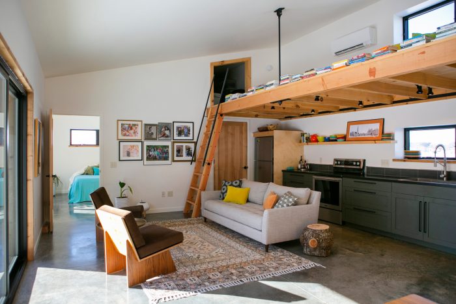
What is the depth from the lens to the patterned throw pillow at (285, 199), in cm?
428.5
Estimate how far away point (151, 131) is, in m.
6.398
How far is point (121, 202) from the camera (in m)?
5.809
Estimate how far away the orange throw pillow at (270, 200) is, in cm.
443.0
